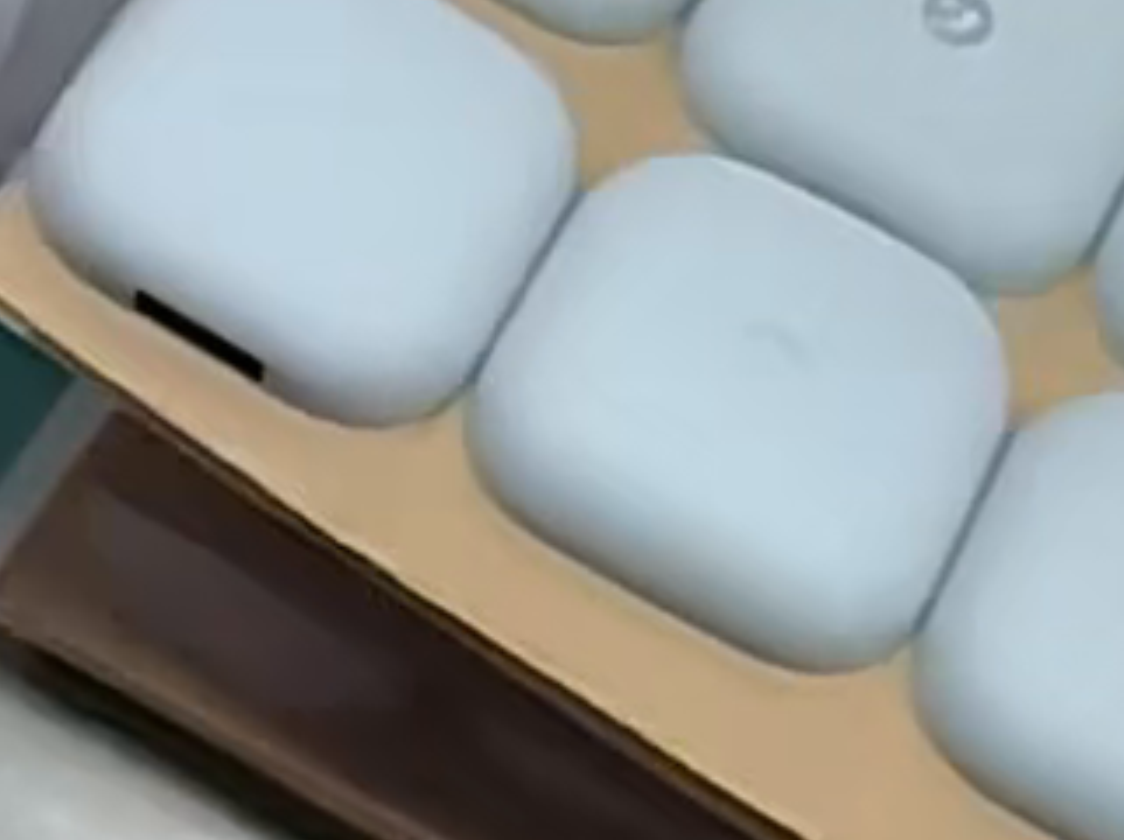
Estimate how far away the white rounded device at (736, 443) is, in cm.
33.9
